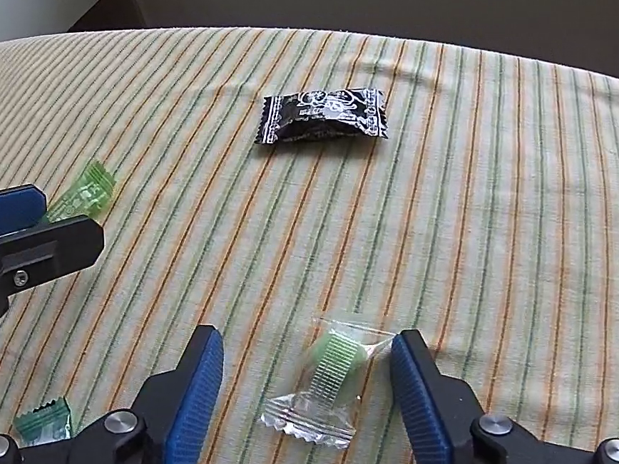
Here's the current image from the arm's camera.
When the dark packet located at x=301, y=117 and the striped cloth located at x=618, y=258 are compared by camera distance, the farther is the dark packet.
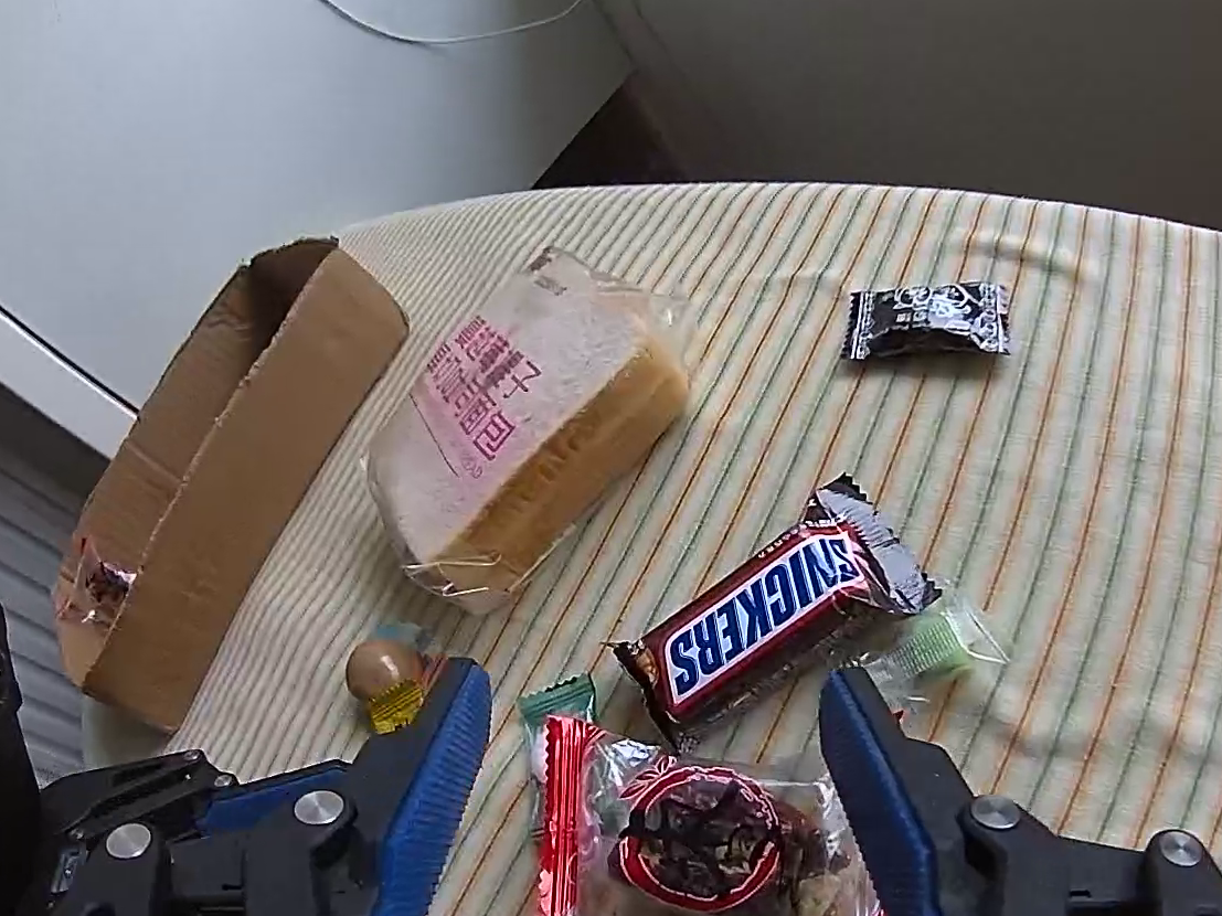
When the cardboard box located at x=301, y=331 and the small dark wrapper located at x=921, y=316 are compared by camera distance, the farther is the cardboard box.
